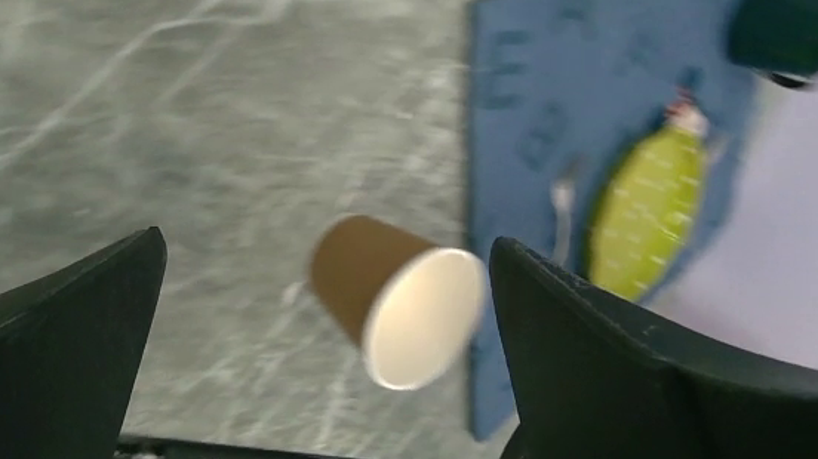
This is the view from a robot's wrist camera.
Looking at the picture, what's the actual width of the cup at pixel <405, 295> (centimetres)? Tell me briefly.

Just about 10.8 cm.

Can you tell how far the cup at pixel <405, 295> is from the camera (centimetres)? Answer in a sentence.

It's roughly 30.6 cm from the lens.

